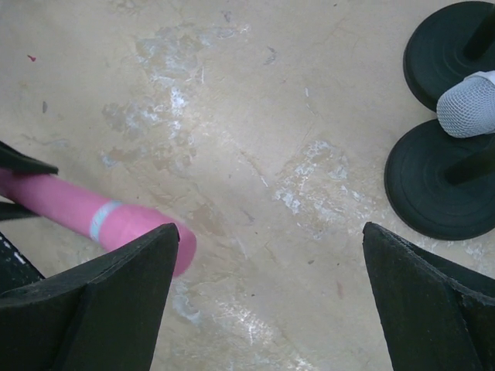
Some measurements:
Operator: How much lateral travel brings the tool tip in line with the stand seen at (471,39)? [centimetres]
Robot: Right by 17.1 centimetres
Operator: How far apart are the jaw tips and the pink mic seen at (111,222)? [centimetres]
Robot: Roughly 15.6 centimetres
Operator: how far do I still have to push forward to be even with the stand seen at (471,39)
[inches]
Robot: Roughly 7.9 inches
